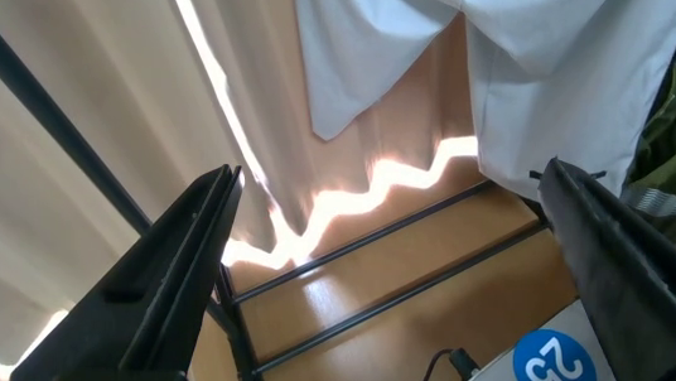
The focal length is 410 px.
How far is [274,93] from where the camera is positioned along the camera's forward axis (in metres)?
0.764

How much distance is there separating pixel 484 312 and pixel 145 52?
77.2 cm

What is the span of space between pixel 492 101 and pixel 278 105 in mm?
382

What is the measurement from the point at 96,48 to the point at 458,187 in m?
0.814

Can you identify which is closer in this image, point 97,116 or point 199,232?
point 199,232

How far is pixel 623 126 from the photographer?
0.531 m

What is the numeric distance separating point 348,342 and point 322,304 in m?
0.106

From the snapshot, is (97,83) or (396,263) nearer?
(97,83)

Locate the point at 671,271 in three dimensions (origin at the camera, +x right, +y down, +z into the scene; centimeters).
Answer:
(8.8, 2.2, 10.4)

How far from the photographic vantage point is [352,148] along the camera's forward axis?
91.8cm

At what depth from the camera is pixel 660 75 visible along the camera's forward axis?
47.6 cm

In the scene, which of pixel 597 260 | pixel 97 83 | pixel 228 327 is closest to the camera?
pixel 597 260

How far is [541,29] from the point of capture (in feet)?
1.545

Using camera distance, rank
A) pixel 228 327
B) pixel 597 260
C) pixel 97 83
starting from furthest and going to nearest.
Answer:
pixel 228 327, pixel 97 83, pixel 597 260

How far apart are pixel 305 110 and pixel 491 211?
1.699 feet

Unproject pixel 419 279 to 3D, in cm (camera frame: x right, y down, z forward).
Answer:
(18.3, 19.9, 91.8)

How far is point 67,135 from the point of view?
434mm

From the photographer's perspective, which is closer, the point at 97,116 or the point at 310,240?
the point at 97,116

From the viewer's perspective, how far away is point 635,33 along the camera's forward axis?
44.3cm

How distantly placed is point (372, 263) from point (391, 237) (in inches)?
3.15

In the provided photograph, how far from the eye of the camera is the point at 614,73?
19.01 inches

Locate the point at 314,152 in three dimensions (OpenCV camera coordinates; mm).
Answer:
(-50, -85, 920)

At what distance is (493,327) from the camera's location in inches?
32.29
